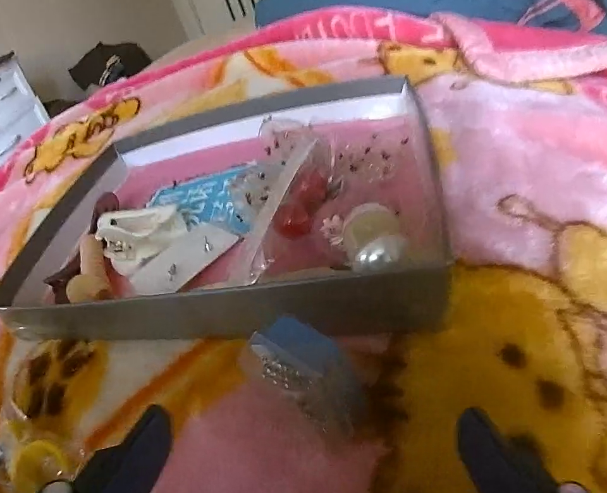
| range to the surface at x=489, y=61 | 33.1 centimeters. |
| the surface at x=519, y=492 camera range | 6.3 centimeters. |
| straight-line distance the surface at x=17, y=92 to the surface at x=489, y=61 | 169.8 centimeters. |
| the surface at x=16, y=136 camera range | 121.7 centimeters. |
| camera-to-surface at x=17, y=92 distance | 120.5 centimeters. |
